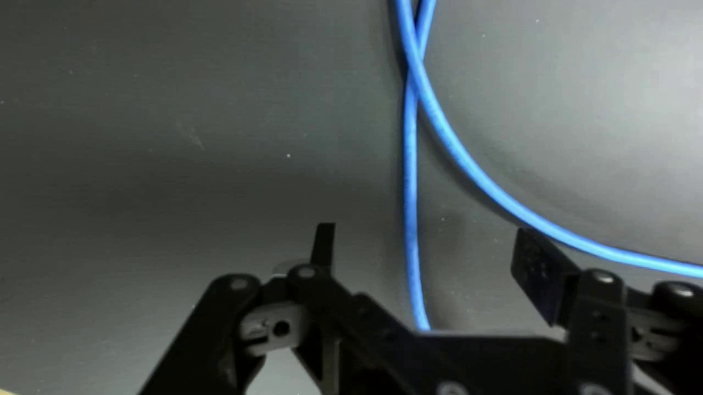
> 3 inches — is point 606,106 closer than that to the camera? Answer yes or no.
No
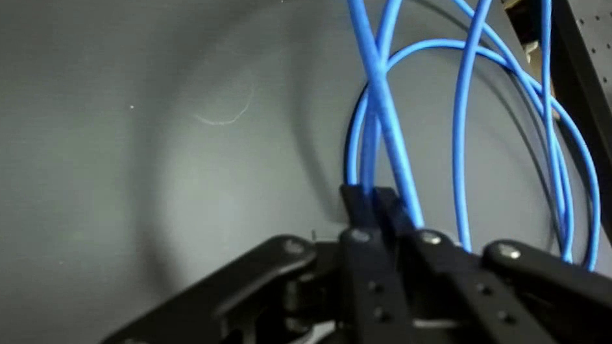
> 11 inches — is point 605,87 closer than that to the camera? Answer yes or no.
No
